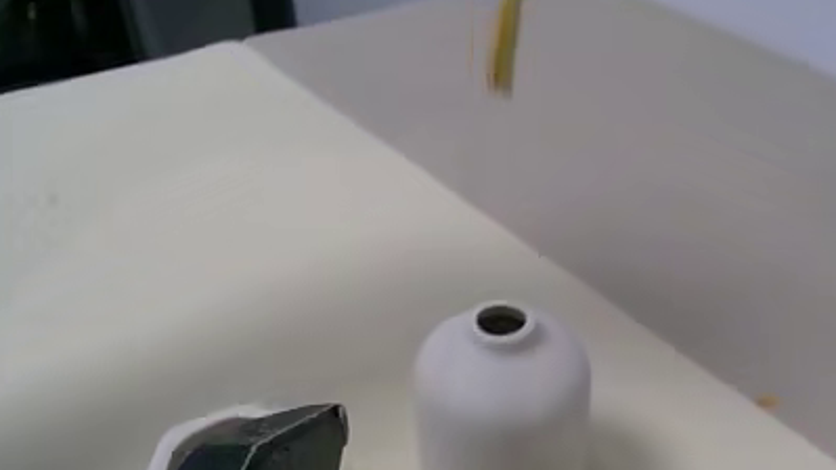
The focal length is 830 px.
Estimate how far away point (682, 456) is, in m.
0.40
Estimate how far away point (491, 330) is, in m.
0.32
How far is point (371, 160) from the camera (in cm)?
61.7
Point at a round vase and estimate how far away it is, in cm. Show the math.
Location: (501, 418)
Endpoints: (418, 423), (589, 423)
Apparent span = 589 - 418 = 171 px
True span: about 6.8 cm
Distance from the camera = focal length * true span / apparent span = 830 * 6.8 / 171 = 33.0 cm
